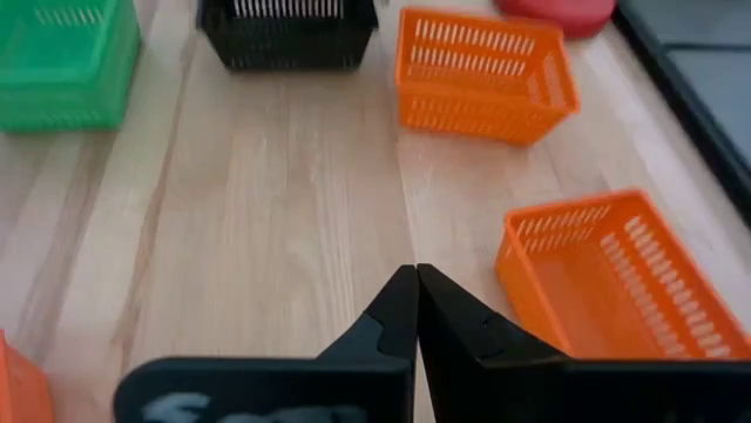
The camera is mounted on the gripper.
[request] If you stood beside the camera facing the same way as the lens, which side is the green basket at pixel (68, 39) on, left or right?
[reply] left
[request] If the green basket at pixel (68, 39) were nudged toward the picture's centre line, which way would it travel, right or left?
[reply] right
